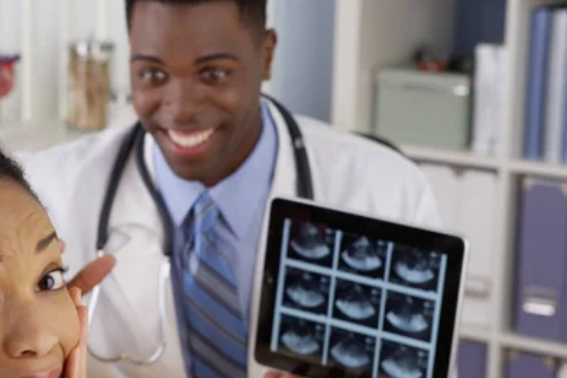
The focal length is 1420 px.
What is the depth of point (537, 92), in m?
2.699
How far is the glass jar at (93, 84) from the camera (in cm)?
310.7
